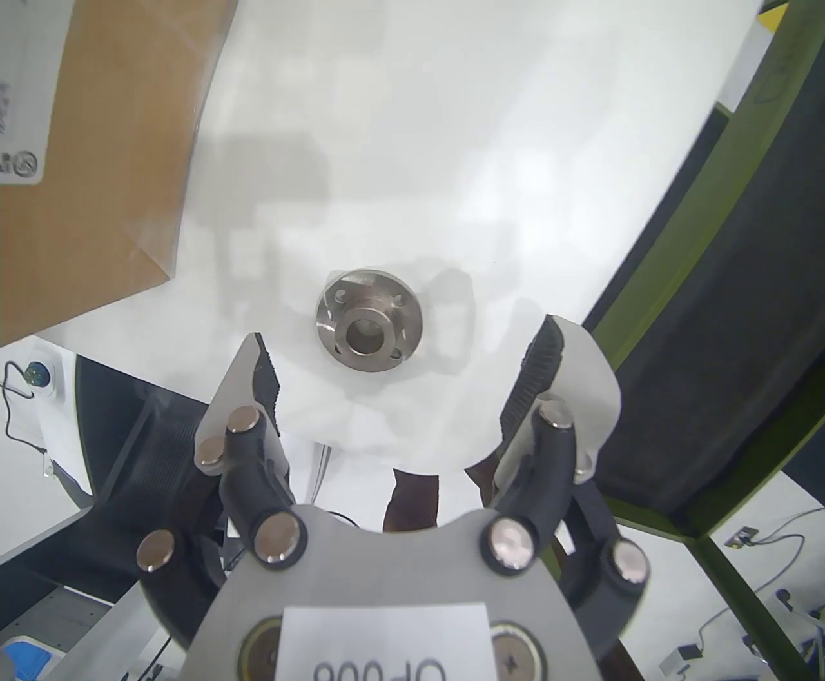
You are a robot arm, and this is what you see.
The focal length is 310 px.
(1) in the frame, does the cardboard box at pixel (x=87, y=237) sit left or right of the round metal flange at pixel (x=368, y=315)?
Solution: left
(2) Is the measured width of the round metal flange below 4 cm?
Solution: Nope.
